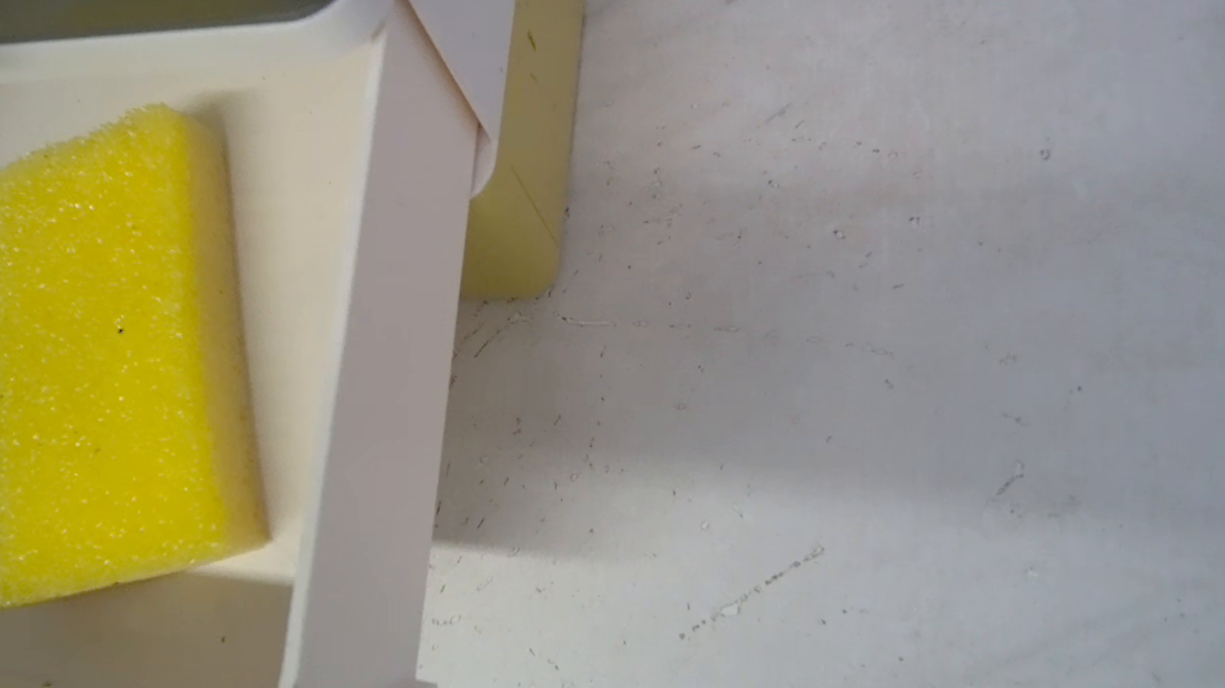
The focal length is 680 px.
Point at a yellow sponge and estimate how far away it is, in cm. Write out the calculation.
Position in the image: (110, 359)
Opposite edges: (79, 138), (127, 582)
Apparent span = √((127 − 79)² + (582 − 138)²) = 447 px
Real span ≈ 11.6 cm
Distance from the camera = focal length × real span ÷ apparent span = 680 × 11.6 ÷ 447 = 17.6 cm
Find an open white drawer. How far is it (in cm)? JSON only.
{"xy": [387, 420], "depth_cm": 14.6}
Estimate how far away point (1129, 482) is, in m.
0.211
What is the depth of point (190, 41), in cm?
13.2
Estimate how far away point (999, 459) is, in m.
0.220
